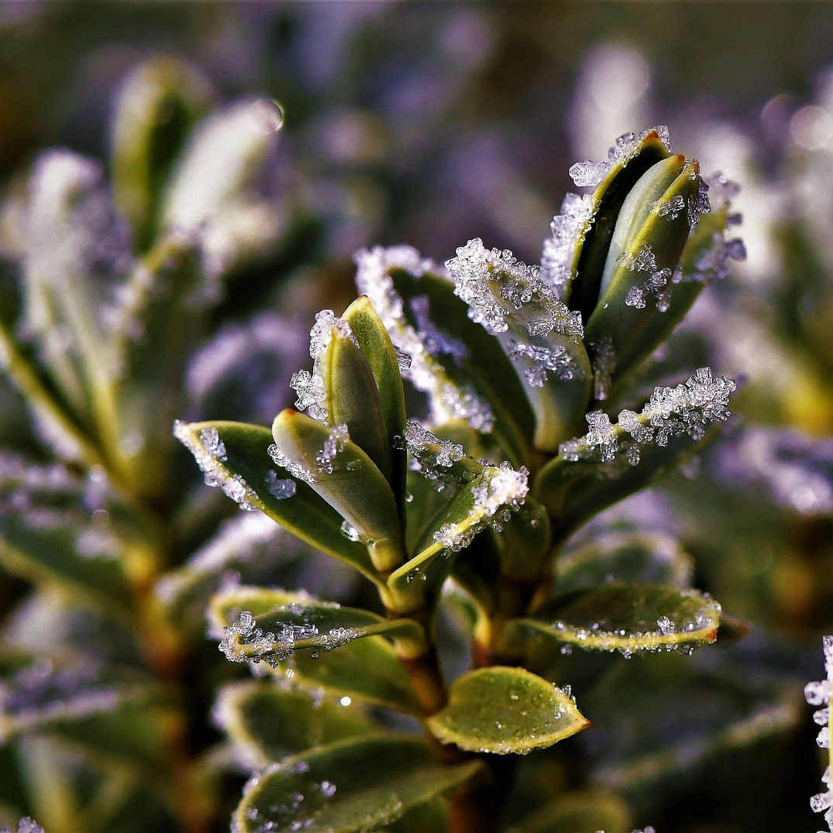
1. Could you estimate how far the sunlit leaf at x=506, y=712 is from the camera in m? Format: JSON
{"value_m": 0.114}
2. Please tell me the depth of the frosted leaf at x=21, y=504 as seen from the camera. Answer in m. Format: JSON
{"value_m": 0.145}
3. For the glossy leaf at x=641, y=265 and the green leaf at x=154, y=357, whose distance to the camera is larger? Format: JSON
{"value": "green leaf"}
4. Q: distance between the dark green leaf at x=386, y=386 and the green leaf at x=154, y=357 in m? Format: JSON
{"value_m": 0.047}
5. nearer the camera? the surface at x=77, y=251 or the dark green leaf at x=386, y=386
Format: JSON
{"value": "dark green leaf at x=386, y=386"}
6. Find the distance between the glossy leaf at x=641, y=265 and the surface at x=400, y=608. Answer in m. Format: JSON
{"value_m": 0.031}
